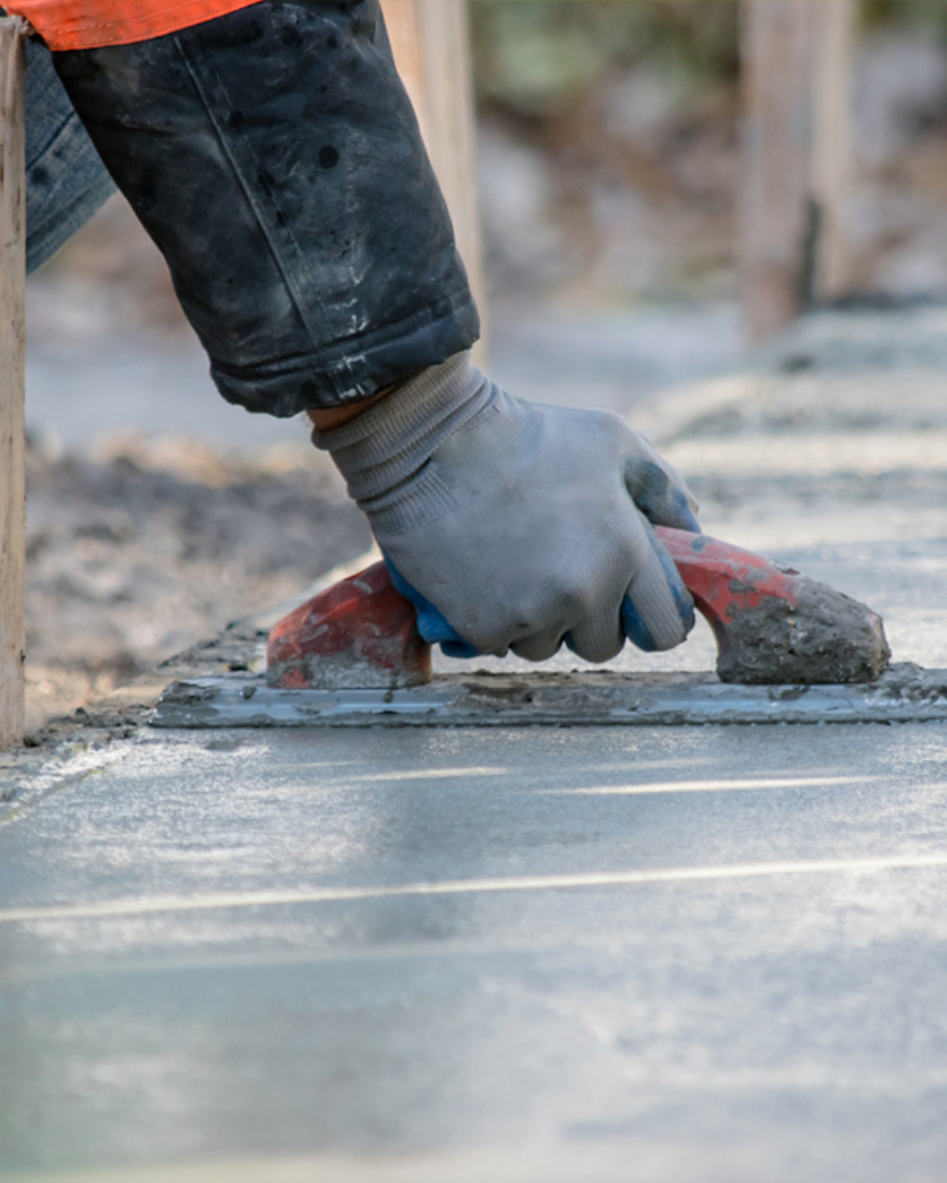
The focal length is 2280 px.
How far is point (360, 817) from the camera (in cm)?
83.2
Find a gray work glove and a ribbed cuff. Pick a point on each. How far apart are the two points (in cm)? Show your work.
Gray work glove: at (516, 518), depth ≈ 92.0 cm
Ribbed cuff: at (406, 426), depth ≈ 92.6 cm
Offset across the image ≈ 5.8 cm
Depth offset = 92.6 - 92.0 = 0.6 cm
Straight-line distance = √(offset across the image² + depth offset²) = √(5.8² + 0.6²) = 5.8 cm
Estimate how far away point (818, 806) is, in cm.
82.5
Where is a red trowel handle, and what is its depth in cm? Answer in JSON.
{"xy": [396, 650], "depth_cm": 97.8}
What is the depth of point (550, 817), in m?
0.825
